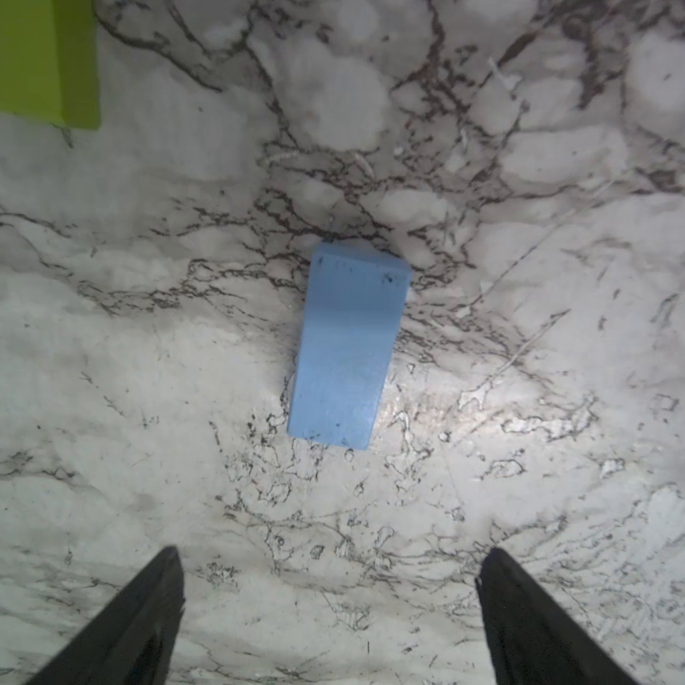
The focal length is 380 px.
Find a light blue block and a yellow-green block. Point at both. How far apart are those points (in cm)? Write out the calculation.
Light blue block: at (357, 289), depth: about 11.0 cm
Yellow-green block: at (18, 48), depth: about 9.2 cm
Gap in the image plane: about 9.7 cm
Depth gap = 11.0 - 9.2 = 1.8 cm
Total distance = sqrt(gap in the image plane^2 + depth gap^2) = sqrt(9.7^2 + 1.8^2) = 9.9 cm
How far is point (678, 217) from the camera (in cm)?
11.0
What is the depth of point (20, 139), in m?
0.114
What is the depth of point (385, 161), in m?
0.110
